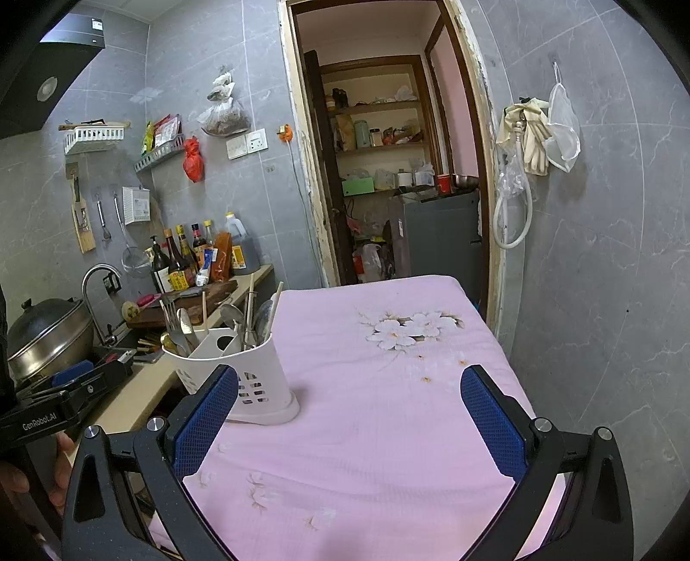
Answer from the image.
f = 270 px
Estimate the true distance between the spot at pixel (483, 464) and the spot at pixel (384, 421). 14.0 cm
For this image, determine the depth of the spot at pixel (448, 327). 47.5 cm
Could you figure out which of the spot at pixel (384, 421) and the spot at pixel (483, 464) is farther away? The spot at pixel (384, 421)
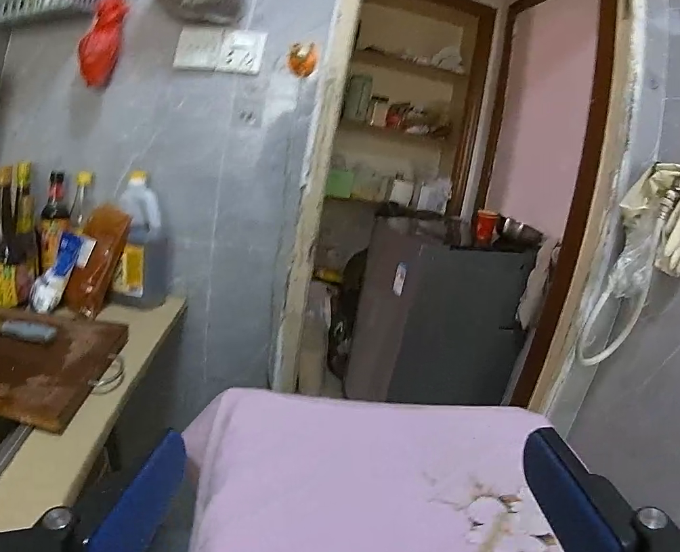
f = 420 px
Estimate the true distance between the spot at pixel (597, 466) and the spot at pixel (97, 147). 142.7 cm
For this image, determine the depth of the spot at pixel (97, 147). 71.7 cm
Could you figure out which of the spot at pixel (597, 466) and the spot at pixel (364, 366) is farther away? The spot at pixel (364, 366)
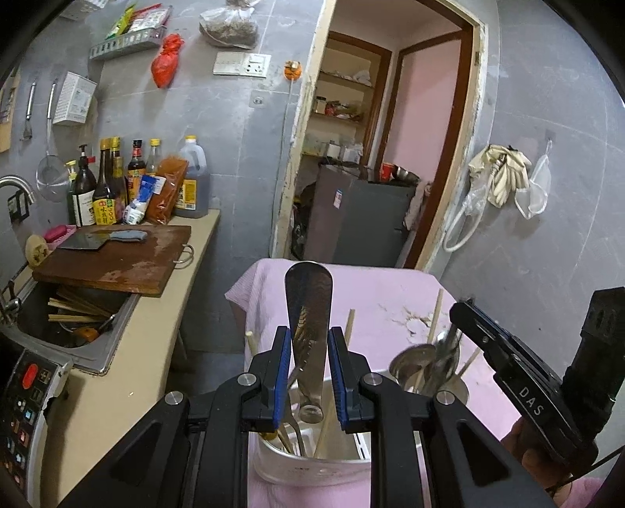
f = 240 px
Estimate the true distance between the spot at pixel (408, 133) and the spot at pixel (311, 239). 108.2 cm
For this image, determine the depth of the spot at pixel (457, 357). 16.9 cm
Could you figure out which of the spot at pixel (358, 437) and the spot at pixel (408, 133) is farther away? The spot at pixel (408, 133)
